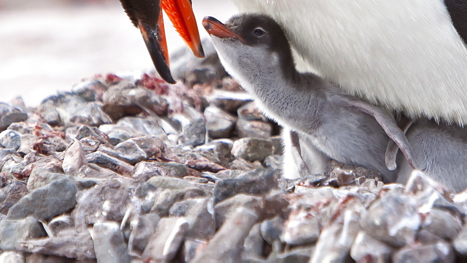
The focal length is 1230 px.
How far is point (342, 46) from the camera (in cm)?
85.0
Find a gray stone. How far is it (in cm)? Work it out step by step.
Pixel: (46, 200)
Endpoints: (7, 216), (77, 189)
Apparent span = √((77 − 7)² + (216 − 189)²) = 75 px
Actual span ≈ 4.6 cm
Distance = focal length × actual span ÷ apparent span = 1230 × 4.6 ÷ 75 = 75.4 cm
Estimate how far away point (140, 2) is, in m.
0.79
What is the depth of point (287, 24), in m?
0.88
